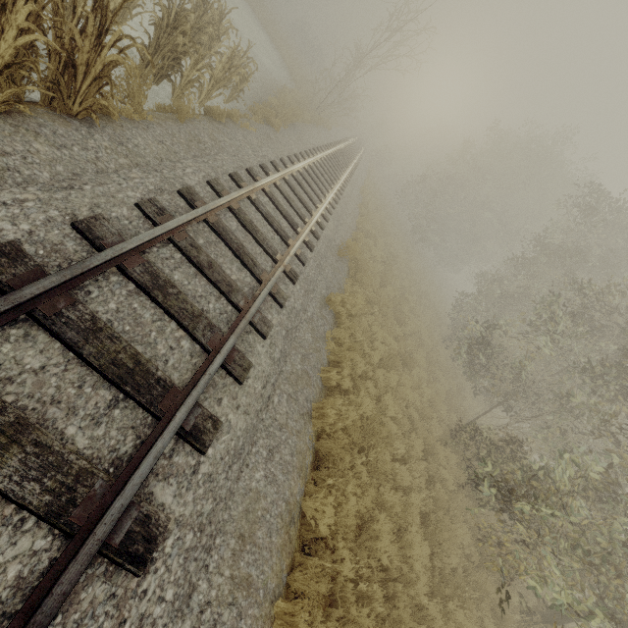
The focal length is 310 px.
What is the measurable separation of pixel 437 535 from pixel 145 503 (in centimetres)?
651

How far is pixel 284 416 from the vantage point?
452 cm

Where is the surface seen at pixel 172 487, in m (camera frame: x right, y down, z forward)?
(-1.24, 1.51, 2.74)

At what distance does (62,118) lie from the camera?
4.10 m

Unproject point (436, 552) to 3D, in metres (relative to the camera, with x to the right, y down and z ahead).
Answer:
(2.52, 4.93, 6.48)

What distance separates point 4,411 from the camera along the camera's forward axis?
2.10 m

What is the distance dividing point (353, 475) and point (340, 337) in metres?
2.93

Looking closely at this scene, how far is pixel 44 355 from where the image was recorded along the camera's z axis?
2.48 metres

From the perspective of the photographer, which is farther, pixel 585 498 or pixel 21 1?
pixel 585 498

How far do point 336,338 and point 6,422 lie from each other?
6.24m

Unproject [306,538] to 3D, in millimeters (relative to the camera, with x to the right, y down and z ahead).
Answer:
(-104, 3160, 4426)

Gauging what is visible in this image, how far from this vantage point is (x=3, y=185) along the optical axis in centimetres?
302

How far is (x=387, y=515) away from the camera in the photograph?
583cm

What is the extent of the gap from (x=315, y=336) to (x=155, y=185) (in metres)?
3.79

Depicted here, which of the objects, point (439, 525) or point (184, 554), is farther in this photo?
point (439, 525)

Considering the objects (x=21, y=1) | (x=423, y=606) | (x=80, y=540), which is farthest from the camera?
(x=423, y=606)

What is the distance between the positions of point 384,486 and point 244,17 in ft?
103

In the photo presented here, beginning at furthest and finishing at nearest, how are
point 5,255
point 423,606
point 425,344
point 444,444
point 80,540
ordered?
point 425,344, point 444,444, point 423,606, point 5,255, point 80,540

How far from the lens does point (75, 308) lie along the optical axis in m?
2.78

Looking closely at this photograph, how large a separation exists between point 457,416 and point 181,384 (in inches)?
509

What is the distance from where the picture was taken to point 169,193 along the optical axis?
185 inches

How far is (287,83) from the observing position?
75.8 feet

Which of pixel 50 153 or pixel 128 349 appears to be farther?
pixel 50 153
